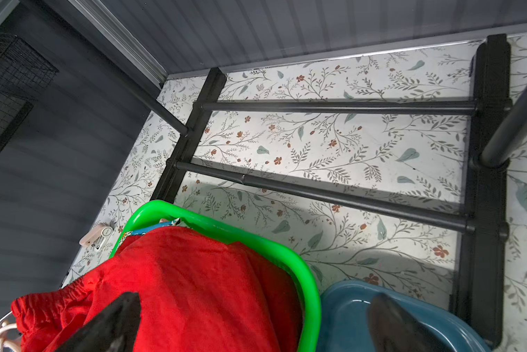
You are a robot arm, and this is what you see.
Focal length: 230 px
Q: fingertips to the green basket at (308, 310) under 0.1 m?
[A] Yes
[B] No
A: [B] No
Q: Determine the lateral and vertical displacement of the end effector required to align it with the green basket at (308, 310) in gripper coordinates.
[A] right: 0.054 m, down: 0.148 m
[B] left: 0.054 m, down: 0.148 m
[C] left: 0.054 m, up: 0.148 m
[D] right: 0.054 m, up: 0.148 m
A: [A] right: 0.054 m, down: 0.148 m
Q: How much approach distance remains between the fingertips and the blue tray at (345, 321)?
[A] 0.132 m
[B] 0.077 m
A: [A] 0.132 m
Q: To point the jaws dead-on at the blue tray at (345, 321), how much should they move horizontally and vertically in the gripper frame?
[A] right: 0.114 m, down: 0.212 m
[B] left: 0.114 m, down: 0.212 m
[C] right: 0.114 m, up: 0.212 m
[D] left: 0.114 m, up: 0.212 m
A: [A] right: 0.114 m, down: 0.212 m
